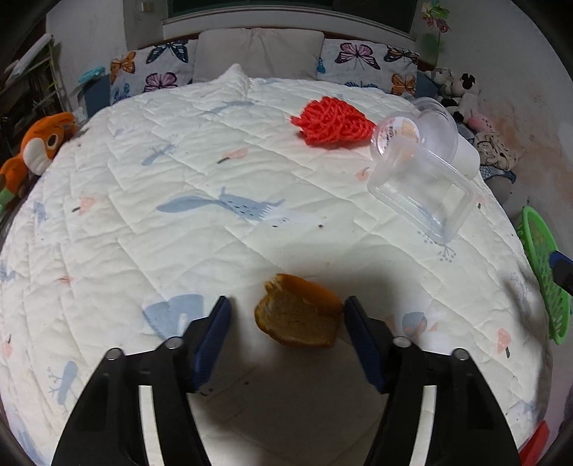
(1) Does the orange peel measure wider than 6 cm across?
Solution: No
